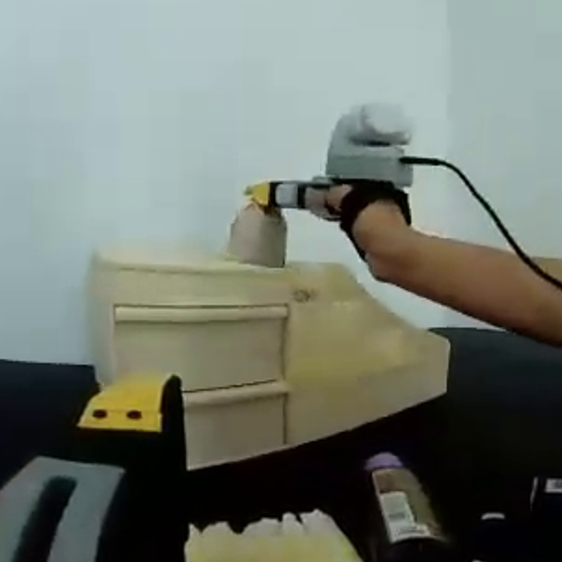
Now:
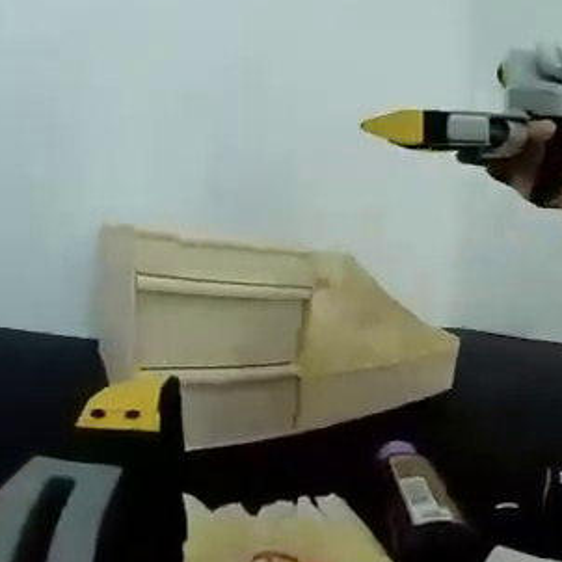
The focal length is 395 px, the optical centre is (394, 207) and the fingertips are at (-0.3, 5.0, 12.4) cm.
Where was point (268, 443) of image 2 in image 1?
[260, 459]
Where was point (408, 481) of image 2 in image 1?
[388, 496]
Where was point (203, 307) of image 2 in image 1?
[186, 330]
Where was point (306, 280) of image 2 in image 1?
[284, 297]
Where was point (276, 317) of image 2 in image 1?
[257, 336]
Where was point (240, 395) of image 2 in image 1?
[229, 414]
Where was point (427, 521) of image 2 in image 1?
[403, 538]
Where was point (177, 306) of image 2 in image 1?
[159, 329]
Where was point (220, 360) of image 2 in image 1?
[206, 381]
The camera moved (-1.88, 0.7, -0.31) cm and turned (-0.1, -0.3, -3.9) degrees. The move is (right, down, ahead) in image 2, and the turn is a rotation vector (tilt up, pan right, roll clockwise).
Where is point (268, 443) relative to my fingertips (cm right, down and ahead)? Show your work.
Same point in image 1: (260, 459)
Lens distortion: too large to triangulate
Depth by eye ≈ 24.0 cm
Right of the camera ≈ -9.2 cm
Down from the camera ≈ 17.3 cm
Offset = (right, down, depth) - fingertips = (-9.2, 17.3, 24.0) - (-0.3, 5.0, 12.4) = (-8.9, 12.3, 11.6) cm
If I closed now, would that point be between the fingertips? no
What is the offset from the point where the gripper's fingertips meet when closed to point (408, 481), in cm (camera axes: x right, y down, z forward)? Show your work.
Same point in image 1: (388, 496)
Lens distortion: too large to triangulate
Depth by eye ≈ 16.7 cm
Right of the camera ≈ 0.7 cm
Down from the camera ≈ 14.0 cm
Offset = (right, down, depth) - fingertips = (0.7, 14.0, 16.7) - (-0.3, 5.0, 12.4) = (1.0, 9.0, 4.3) cm
If I closed now, would that point be between the fingertips? no
